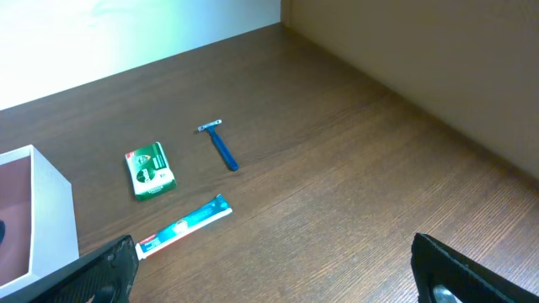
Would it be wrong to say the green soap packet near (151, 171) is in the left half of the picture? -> no
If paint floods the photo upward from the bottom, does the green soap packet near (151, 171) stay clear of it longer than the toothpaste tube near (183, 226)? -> yes
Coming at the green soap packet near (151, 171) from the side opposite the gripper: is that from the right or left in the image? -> left
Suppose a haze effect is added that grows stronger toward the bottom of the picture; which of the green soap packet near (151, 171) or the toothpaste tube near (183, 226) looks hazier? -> the toothpaste tube
